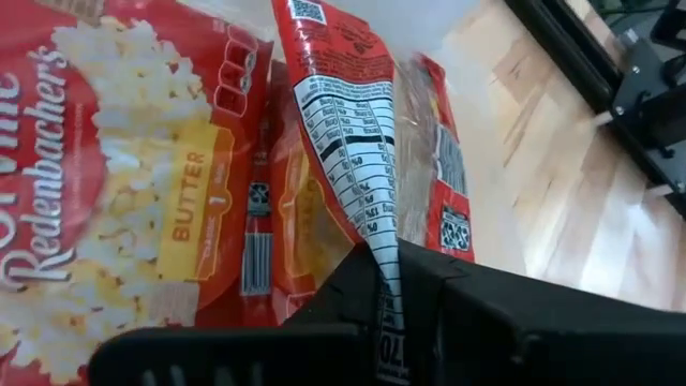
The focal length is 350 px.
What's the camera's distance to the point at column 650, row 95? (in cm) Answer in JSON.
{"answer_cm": 37.8}
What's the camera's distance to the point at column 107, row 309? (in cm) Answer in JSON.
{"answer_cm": 11.0}
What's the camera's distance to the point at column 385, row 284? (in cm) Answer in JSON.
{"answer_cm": 8.7}
